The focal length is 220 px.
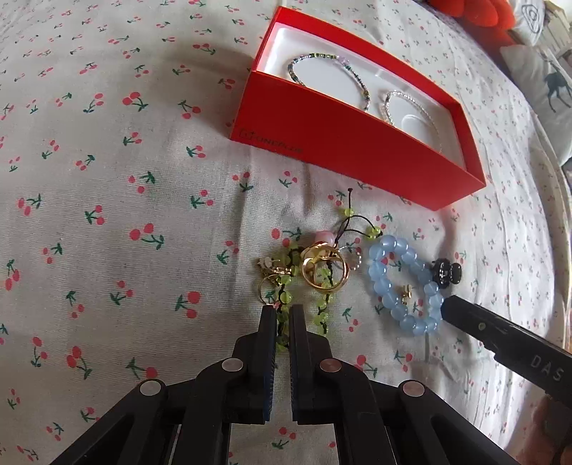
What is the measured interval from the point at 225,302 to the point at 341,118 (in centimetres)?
11.1

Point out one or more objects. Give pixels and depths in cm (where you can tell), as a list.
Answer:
- green bead bracelet (323, 273)
- dark beaded bracelet (329, 77)
- red box (340, 142): 14.3 cm
- deer-print cushion (547, 82)
- blue bead bracelet (378, 282)
- red plush (475, 14)

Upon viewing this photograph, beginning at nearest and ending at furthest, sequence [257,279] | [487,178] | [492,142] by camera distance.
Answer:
[257,279], [487,178], [492,142]

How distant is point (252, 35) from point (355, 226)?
18.7cm

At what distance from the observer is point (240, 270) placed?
132mm

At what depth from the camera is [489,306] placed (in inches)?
7.73

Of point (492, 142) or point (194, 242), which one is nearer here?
point (194, 242)

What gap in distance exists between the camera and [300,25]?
0.14 metres

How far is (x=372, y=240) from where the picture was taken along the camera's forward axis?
16.7 centimetres

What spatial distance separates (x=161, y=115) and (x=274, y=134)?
0.07 m

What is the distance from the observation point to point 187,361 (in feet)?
0.36

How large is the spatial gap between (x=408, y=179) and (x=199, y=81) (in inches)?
6.28

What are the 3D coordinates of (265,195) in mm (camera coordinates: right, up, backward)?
(-12, 26, -148)

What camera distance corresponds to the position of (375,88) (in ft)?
0.54

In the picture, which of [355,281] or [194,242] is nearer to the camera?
[194,242]

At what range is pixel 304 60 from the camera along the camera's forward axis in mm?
145

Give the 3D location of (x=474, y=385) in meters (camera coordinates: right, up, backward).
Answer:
(0.159, -0.123, -0.154)

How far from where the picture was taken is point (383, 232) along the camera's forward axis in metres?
0.17
